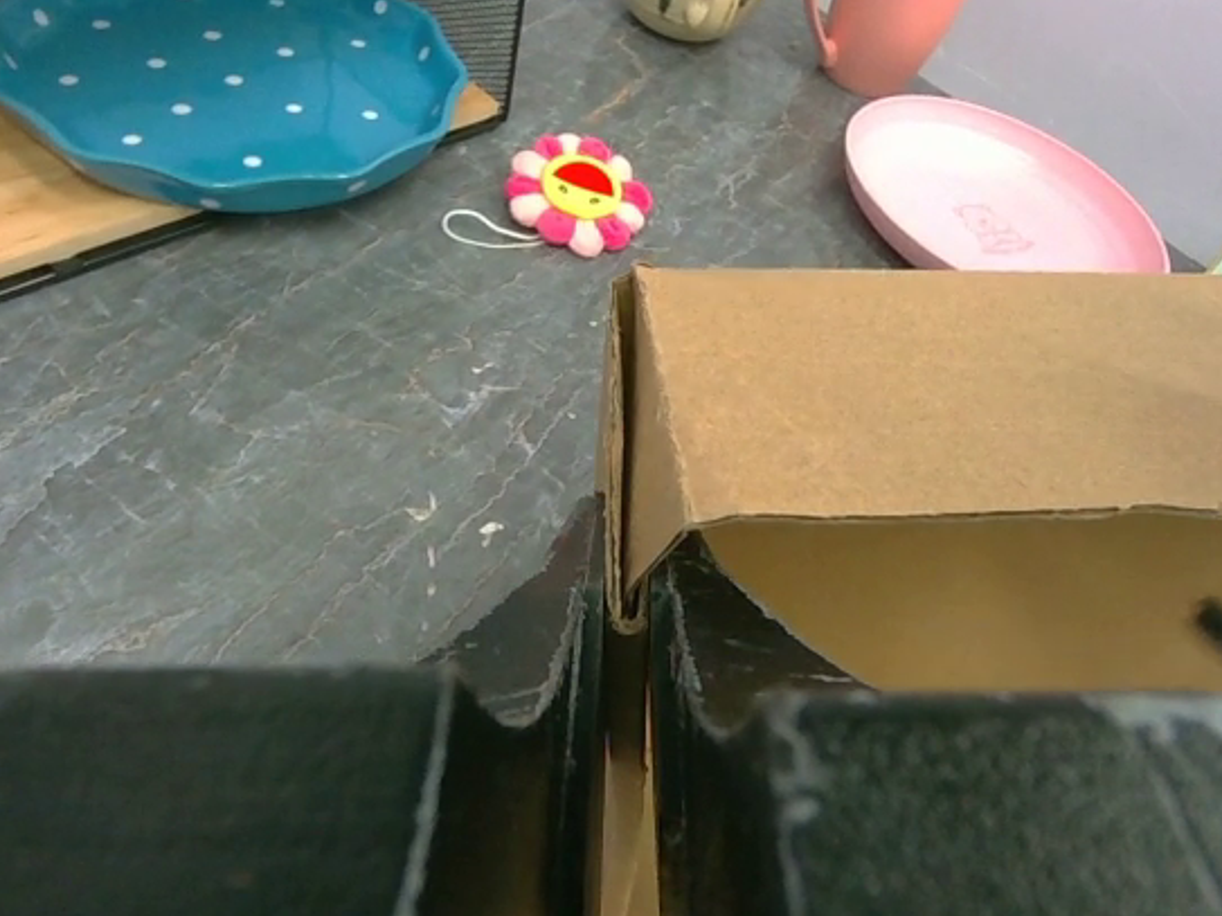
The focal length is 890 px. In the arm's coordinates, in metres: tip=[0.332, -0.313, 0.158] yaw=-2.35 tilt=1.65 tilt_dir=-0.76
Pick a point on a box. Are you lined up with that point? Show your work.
Box: pixel (986, 482)
Where the gripper would land, going straight down: (633, 516)
Gap right in the picture ≈ 0.032 m
Gap up in the picture ≈ -0.026 m, after correcting for the viewing angle (in raw pixels, the point is above the landing spot)
Picture right, in the arm's axes = (cos(yaw), sin(yaw)) = (cos(-2.35), sin(-2.35)) = (-0.703, -0.711)
Picture up, in the arm's axes = (-sin(yaw), cos(yaw)) = (0.711, -0.703)
Move = gap right × picture right + gap up × picture up = 0.032 × (-0.703, -0.711) + (-0.026) × (0.711, -0.703) = (-0.041, -0.004) m
Target = tip + move = (0.332, -0.313) + (-0.041, -0.004) = (0.291, -0.317) m
Length of the move = √((-0.041)² + (-0.004)²) = 0.041 m
Lined up (within 0.02 m)? 0.041 ≥ 0.02, so no
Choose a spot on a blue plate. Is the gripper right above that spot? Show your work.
Blue plate: pixel (228, 77)
Where the gripper would land, going straight down: (633, 516)
Gap right in the picture ≈ -0.168 m
Gap up in the picture ≈ 0.294 m
Picture right, in the arm's axes = (cos(yaw), sin(yaw)) = (cos(-2.35), sin(-2.35)) = (-0.703, -0.711)
Picture up, in the arm's axes = (-sin(yaw), cos(yaw)) = (0.711, -0.703)
Move = gap right × picture right + gap up × picture up = -0.168 × (-0.703, -0.711) + 0.294 × (0.711, -0.703) = (0.327, -0.087) m
Target = tip + move = (0.332, -0.313) + (0.327, -0.087) = (0.659, -0.400) m
Length of the move = √(0.327² + (-0.087)²) = 0.338 m
Lined up (within 0.02 m)? 0.338 ≥ 0.02, so no
